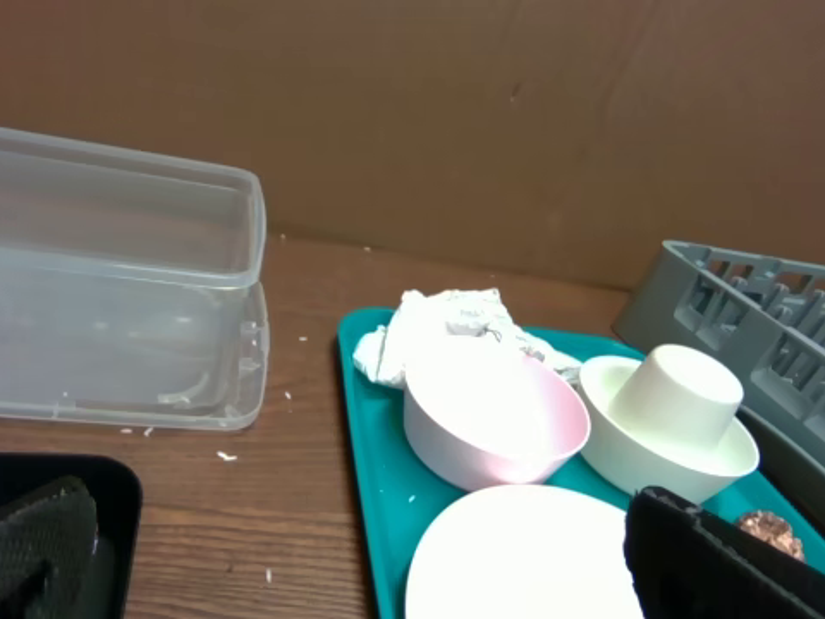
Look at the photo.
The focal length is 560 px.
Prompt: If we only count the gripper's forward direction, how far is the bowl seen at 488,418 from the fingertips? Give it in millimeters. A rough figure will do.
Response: The approach depth from the fingertips to the bowl seen at 488,418 is about 234 millimeters.

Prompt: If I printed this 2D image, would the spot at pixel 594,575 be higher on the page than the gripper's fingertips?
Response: No.

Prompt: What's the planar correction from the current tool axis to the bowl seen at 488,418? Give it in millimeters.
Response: The sideways and vertical offset from the gripper's axis to the bowl seen at 488,418 is 85 millimeters right and 158 millimeters down.

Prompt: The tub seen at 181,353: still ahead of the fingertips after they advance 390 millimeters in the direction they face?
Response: No.

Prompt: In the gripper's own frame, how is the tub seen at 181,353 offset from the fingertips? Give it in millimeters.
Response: In the end effector's own frame, reaching the tub seen at 181,353 takes a move of 113 millimeters left, 105 millimeters down and 231 millimeters forward.

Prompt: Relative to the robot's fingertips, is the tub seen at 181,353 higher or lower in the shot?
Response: The tub seen at 181,353 is higher in the shot.

